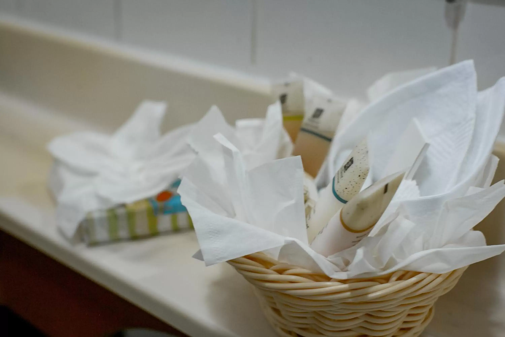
### Of the two, the plastic packaging at (318, 131) and the toiletry tube at (339, 189), which is closest to the camera?
The toiletry tube sits closer.

### Estimate depth: the colorful striped package. (Unit: cm)
Roughly 81.6 cm from the viewpoint.

